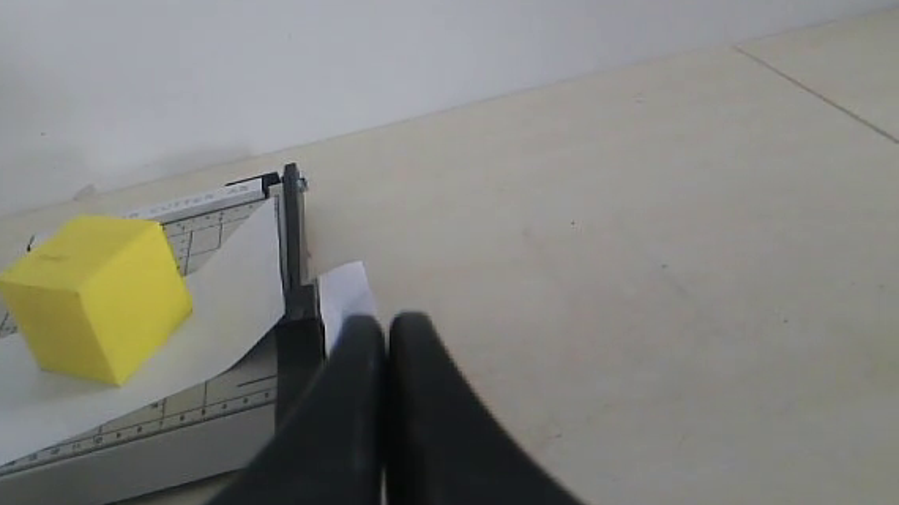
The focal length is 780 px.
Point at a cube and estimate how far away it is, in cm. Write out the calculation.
Location: (95, 300)
Endpoints: (31, 352), (170, 245)
Apparent span = √((170 - 31)² + (352 - 245)²) = 175 px
Real span ≈ 9.1 cm
Distance from the camera = focal length · real span / apparent span = 780 · 9.1 / 175 = 40.6 cm
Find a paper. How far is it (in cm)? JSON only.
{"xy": [3, 407], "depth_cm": 40.5}
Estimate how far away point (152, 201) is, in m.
0.669
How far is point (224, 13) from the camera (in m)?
0.640
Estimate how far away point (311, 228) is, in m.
0.573
